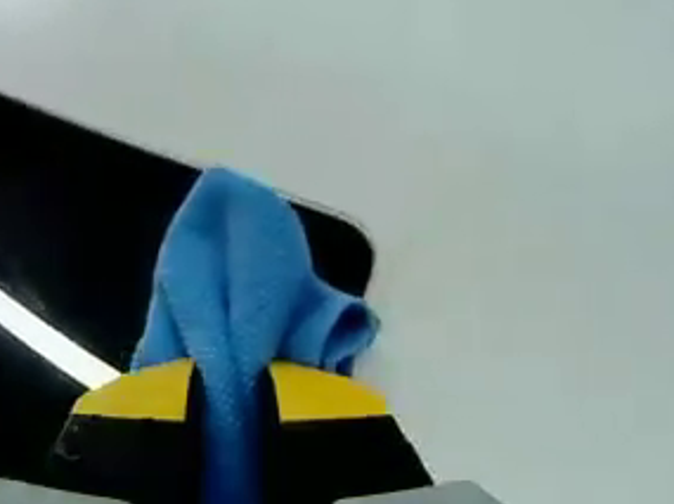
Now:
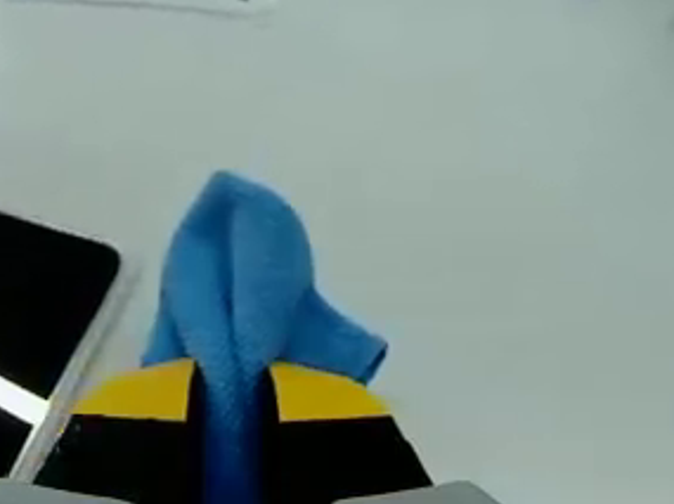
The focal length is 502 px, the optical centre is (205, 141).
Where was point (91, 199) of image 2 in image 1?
[291, 153]
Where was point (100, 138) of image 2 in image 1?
[289, 74]
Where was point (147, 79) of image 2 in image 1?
[335, 11]
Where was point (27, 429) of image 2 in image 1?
hidden
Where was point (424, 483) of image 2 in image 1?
on the gripper
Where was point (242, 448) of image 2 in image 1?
on the gripper
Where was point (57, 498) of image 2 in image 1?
on the gripper
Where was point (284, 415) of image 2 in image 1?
on the gripper
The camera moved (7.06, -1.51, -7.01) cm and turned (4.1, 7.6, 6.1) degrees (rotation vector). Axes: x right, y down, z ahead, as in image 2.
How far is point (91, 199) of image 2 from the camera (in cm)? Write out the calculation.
Same point in image 1: (291, 153)
Lens distortion: small
With the camera's turn undone = (291, 153) rotated by (-4.1, -7.6, -6.1) degrees = (227, 183)
Disparity in x = 227 − 91 = 136 px
Pixels from centre = 227 − 205 = 22 px
Depth = (focal length × move right − pixels from centre × move ahead) ÷ disparity = (502 × 7.06 − 22 × (-7.01)) ÷ 136 = (3544.12 − (-154.22)) ÷ 136 = 3698.34 ÷ 136 = 27.2 cm
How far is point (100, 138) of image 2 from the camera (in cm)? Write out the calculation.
Same point in image 1: (289, 74)
Lens distortion: small
With the camera's turn undone = (289, 74) rotated by (-4.1, -7.6, -6.1) degrees = (216, 106)
Disparity in x = 216 − 100 = 116 px
Pixels from centre = 216 − 205 = 11 px
Depth = (focal length × move right − pixels from centre × move ahead) ÷ disparity = (502 × 7.06 − 11 × (-7.01)) ÷ 116 = (3544.12 − (-77.11)) ÷ 116 = 3621.23 ÷ 116 = 31.2 cm
